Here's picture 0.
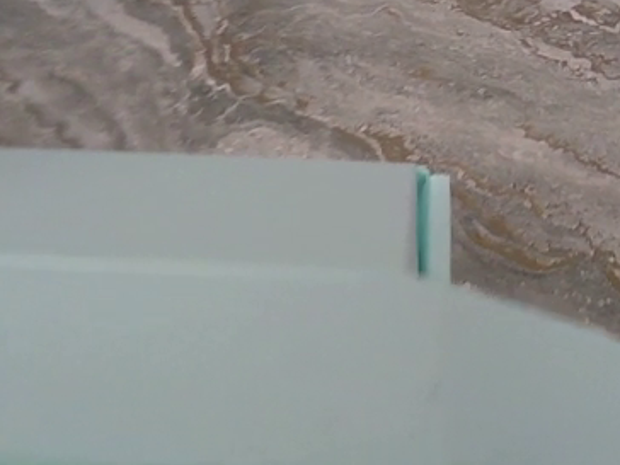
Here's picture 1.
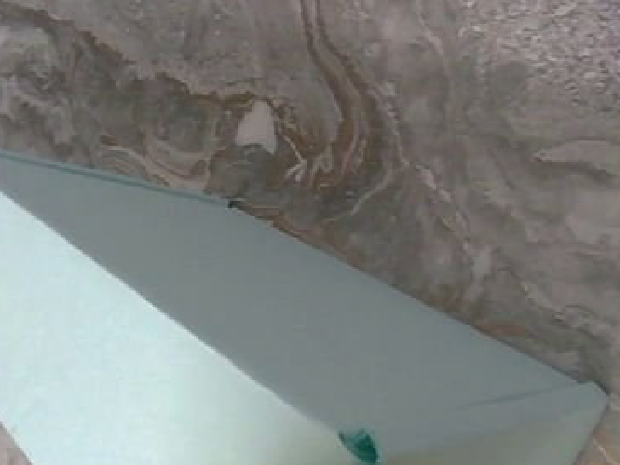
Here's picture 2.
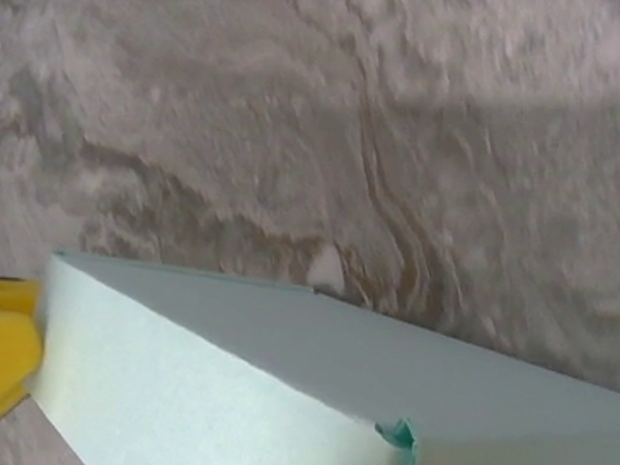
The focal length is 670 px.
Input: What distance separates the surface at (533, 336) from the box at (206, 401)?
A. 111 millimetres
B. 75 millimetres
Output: A.
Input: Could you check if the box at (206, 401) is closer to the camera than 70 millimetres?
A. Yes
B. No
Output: B.
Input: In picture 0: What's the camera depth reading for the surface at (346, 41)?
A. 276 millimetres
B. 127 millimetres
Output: A.
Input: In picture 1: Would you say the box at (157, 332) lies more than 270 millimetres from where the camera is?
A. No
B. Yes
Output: A.
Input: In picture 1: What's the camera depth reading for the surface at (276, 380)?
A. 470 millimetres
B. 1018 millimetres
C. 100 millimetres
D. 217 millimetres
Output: C.
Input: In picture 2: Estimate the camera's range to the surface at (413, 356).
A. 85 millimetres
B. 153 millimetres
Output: B.
